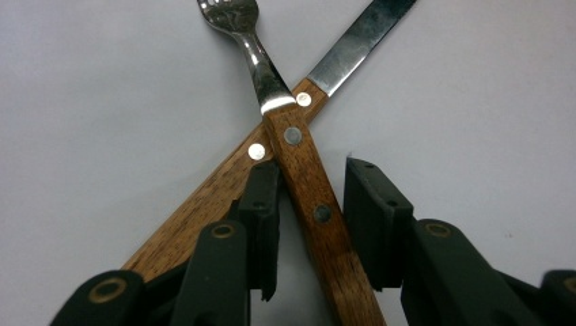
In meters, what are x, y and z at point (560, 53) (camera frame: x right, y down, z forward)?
(0.130, -0.053, 0.140)

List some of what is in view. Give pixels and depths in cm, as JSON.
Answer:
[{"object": "wooden-handled fork", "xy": [299, 177], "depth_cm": 8.7}, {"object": "wooden-handled knife", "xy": [204, 204], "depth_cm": 8.9}]

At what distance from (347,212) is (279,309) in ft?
0.14

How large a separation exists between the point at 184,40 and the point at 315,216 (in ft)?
0.31

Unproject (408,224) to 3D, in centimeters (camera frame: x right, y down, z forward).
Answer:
(2.8, 1.4, 6.8)

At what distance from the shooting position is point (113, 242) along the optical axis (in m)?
0.10

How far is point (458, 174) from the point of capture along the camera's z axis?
121mm

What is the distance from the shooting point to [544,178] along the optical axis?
124 mm

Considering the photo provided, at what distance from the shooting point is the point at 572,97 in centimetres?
13.5

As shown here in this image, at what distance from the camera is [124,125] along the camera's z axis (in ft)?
0.37

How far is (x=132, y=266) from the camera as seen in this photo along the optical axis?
0.277 feet

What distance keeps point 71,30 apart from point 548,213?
211 millimetres

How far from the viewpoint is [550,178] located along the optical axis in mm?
124

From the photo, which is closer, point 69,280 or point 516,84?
point 69,280

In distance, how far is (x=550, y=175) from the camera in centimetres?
12.4

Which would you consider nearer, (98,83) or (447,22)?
(98,83)

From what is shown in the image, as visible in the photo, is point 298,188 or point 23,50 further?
point 23,50

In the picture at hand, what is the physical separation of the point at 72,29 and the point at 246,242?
124 mm
